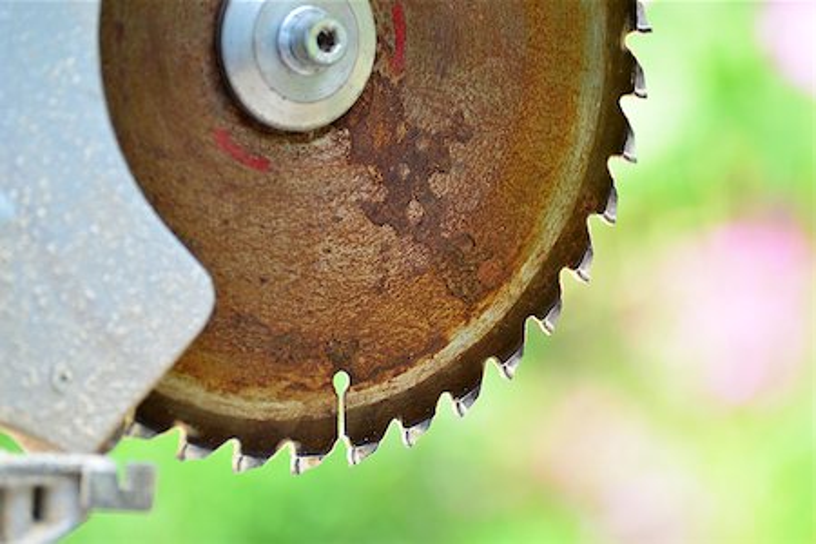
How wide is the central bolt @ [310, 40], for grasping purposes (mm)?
22
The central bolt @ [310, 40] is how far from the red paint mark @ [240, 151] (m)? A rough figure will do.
0.04
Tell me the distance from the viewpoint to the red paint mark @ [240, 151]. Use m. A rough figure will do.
0.88
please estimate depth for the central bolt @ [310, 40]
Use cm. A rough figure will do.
87
